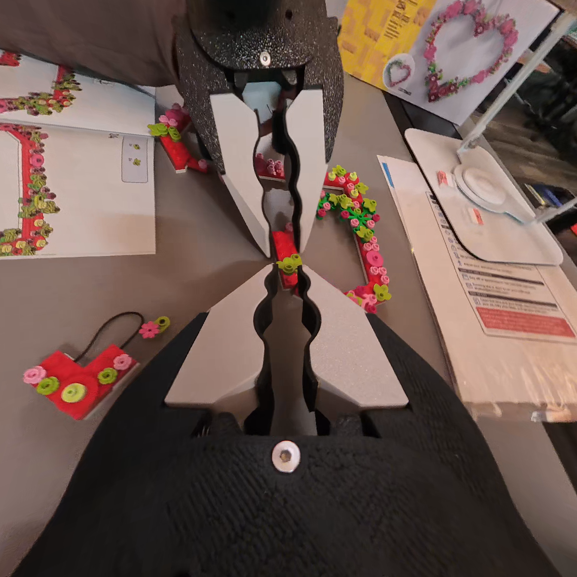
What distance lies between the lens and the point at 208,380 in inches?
2.76

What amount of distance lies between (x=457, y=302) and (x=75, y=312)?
28.6 cm

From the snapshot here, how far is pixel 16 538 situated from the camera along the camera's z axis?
97 millimetres

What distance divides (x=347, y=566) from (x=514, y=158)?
355.3 cm

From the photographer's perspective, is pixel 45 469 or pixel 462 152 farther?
pixel 462 152

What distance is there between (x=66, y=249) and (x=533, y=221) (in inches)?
18.59

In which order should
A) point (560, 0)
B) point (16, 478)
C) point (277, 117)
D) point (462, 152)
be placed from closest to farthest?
point (16, 478) < point (277, 117) < point (560, 0) < point (462, 152)

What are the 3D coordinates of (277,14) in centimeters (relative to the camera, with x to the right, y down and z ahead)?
(-0.6, -14.2, 12.6)

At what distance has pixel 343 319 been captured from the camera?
0.303ft

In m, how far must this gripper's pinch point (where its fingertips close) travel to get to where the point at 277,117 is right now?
0.105

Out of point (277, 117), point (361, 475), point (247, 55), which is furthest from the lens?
point (277, 117)

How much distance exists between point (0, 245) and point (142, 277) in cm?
7.9

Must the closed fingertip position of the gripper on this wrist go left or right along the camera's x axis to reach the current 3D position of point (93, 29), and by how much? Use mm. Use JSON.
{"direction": "left", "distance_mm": 145}

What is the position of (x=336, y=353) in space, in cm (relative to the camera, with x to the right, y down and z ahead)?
(1.5, 2.1, 7.8)

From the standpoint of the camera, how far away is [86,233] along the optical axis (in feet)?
0.525

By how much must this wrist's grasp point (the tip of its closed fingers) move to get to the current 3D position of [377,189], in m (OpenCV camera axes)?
(0.099, -0.096, 0.116)

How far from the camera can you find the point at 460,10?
308mm

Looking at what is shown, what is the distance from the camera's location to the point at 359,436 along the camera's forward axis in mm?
56

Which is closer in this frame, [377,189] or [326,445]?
[326,445]

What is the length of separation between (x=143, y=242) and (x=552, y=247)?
17.79 inches

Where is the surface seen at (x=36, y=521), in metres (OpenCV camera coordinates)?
(-0.104, 0.096, 0.100)

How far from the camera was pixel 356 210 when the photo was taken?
225mm

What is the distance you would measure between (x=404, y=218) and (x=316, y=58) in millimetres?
169

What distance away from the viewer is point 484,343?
20.4 centimetres

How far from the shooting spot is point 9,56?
20.9cm

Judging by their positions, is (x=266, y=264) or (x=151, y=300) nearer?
(x=151, y=300)

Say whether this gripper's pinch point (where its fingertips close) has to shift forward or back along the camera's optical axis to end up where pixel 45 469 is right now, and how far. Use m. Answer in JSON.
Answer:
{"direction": "back", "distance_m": 0.046}
